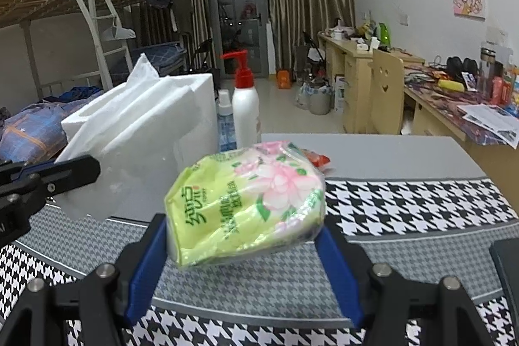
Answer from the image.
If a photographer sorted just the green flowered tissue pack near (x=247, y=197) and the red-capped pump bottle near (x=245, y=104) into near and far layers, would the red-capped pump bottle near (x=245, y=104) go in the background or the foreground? the background
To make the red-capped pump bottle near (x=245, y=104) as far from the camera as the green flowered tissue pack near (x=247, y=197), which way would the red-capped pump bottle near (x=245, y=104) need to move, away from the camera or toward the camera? toward the camera
